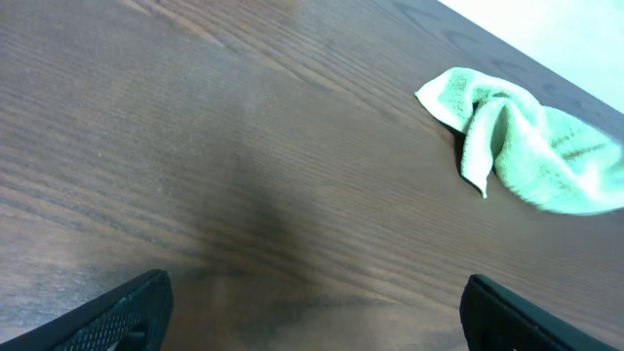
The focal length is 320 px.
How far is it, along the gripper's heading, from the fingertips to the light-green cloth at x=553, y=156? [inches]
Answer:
9.6 inches
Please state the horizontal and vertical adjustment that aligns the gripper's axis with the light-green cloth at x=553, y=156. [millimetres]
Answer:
258 millimetres right, then 58 millimetres down
